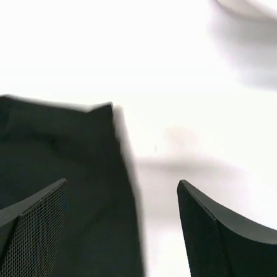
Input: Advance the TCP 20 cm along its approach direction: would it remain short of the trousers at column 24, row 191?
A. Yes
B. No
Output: B. No
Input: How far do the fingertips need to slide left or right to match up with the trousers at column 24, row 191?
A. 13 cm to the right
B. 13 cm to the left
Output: B. 13 cm to the left
